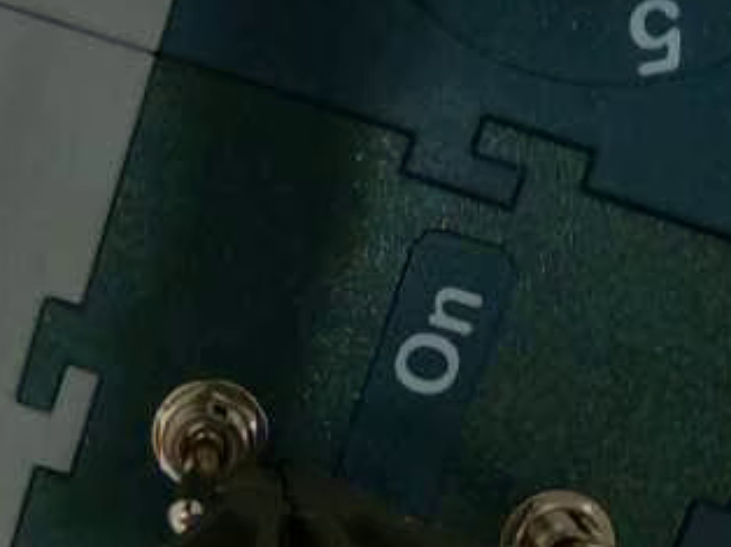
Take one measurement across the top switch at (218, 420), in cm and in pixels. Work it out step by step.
Real size ≈ 1.7 cm
Opposite edges: (163, 473), (249, 392)
Size in pixels = sqrt((249 - 163)^2 + (473 - 392)^2) = 118 px
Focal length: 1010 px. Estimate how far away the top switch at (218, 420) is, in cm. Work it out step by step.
Distance = focal length * real size / size in pixels = 1010 * 1.7 / 118 = 14.6 cm
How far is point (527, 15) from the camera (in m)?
0.137
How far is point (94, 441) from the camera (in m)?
0.149
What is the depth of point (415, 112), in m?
0.140
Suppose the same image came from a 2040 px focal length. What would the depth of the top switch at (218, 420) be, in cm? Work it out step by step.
Distance = focal length * real size / size in pixels = 2040 * 1.7 / 118 = 29.4 cm
